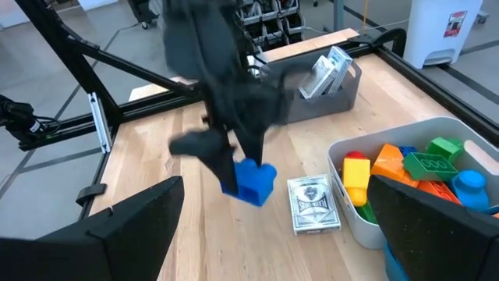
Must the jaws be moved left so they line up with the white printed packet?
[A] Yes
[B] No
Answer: B
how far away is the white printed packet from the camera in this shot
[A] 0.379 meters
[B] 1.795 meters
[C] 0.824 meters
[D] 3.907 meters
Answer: A
